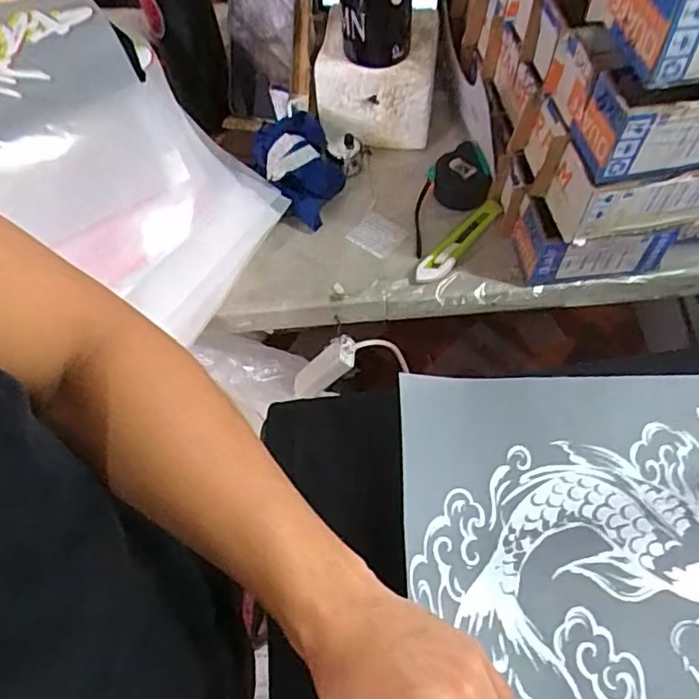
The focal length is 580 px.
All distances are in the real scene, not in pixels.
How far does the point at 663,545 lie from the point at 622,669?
0.089m

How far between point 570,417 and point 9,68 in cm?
58.0

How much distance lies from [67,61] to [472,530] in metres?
0.563

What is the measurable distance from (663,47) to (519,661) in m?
0.444

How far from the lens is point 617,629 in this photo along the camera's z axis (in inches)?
14.12

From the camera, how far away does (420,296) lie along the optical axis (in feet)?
2.222

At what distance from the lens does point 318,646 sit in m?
0.290

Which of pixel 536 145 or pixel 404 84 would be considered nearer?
pixel 536 145

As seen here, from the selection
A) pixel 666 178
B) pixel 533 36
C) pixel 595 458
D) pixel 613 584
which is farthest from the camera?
pixel 533 36

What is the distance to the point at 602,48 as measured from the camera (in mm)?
534

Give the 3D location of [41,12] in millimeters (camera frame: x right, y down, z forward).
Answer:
(-299, -327, 609)

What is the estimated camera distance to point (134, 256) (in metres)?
0.701

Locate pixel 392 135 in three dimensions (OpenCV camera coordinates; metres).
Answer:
(0.059, -0.285, 0.796)

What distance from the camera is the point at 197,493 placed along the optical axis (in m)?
0.310

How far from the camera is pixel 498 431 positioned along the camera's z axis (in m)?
0.432

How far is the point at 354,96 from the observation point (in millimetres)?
754

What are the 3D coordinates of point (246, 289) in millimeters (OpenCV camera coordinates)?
(-119, -69, 694)

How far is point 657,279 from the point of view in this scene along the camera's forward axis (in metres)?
0.678

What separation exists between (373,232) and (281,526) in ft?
1.597

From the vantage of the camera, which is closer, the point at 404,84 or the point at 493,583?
the point at 493,583

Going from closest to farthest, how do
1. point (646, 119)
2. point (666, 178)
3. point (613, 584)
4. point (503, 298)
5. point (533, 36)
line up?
point (613, 584), point (646, 119), point (666, 178), point (533, 36), point (503, 298)

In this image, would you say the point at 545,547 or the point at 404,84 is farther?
the point at 404,84

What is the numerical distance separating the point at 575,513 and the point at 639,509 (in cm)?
4.6
